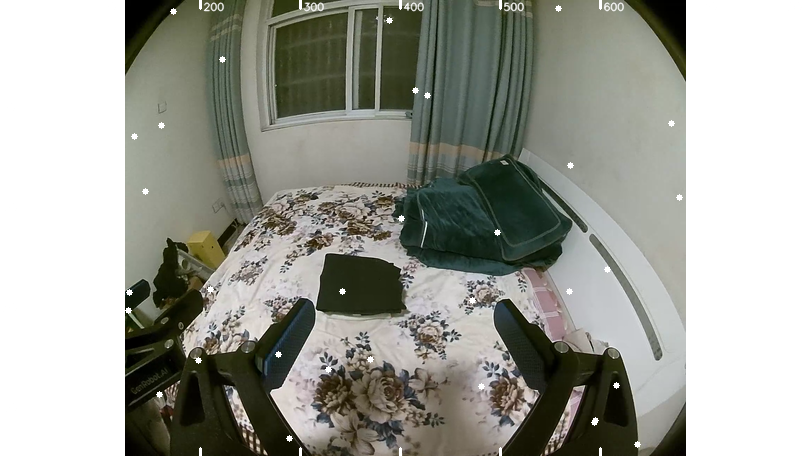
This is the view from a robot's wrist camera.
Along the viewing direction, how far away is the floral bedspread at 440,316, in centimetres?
69.9 centimeters
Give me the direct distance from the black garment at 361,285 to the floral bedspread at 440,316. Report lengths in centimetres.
29.9 centimeters
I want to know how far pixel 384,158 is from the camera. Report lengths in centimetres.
146.9 centimeters
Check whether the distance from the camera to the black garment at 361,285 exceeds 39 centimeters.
yes
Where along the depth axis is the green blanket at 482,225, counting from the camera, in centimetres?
85.9 centimeters
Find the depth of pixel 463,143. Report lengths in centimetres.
133.4 centimeters
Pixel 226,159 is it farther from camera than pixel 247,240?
yes
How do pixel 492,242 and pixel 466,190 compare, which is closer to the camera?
pixel 492,242
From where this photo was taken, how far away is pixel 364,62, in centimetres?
112.4 centimeters
